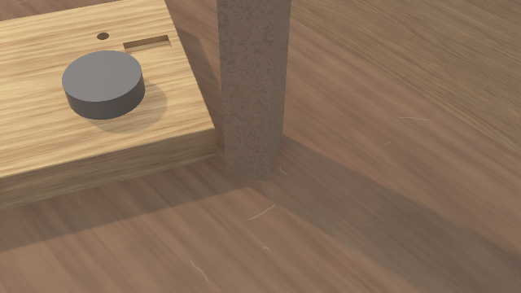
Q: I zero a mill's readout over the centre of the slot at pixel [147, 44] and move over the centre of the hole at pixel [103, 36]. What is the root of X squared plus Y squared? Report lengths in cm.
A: 3.0cm
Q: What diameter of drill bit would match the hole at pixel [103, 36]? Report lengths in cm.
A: 0.8cm
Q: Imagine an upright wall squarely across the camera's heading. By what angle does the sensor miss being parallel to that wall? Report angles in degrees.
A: 48 deg
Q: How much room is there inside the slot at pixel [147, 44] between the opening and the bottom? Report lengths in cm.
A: 0.5cm
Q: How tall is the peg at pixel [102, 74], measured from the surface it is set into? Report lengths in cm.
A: 1.4cm
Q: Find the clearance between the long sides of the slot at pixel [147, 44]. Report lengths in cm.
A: 1.3cm
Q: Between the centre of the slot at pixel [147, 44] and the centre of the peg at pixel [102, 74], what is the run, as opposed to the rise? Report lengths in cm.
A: 4.8cm
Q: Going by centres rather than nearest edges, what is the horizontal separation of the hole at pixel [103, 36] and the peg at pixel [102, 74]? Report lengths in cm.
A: 5.4cm
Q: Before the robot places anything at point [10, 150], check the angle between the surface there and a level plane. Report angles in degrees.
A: 0 deg
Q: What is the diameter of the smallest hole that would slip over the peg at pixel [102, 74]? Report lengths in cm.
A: 4.3cm
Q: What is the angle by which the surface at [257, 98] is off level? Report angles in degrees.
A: 90 deg
